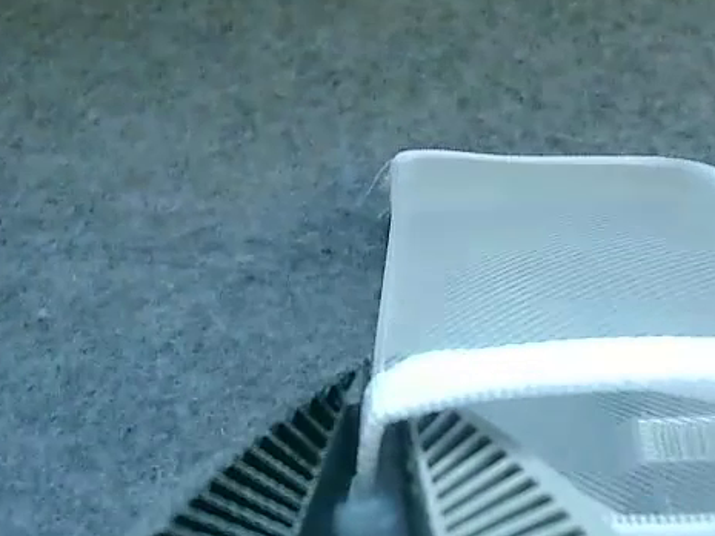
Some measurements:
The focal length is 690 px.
How far does the camera sit from the spot at pixel (681, 16)? (in inches) Reply in plain English.

That's 12.9 inches.

What's the z-distance of the spot at pixel (445, 14) from the camera? (in inches) Reply in plain English.

13.7 inches or so.

I want to know how far the spot at pixel (79, 192) is from the camera. (in inches) Reply in plain English.

Close to 12.9 inches.

